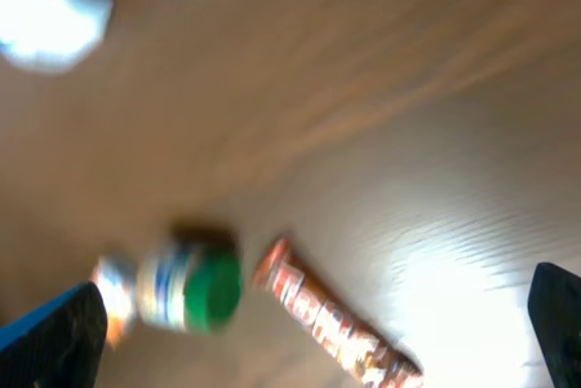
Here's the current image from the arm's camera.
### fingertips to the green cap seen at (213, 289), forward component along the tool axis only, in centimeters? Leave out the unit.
23.5

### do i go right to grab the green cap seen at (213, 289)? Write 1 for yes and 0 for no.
0

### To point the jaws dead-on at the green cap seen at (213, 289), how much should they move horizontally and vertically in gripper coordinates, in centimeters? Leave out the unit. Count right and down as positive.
[-8.9, 21.0]

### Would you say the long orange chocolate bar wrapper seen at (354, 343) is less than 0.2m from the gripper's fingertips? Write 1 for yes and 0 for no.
0

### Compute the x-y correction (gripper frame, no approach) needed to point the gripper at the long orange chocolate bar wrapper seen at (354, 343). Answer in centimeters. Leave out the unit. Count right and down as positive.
[4.3, 24.4]

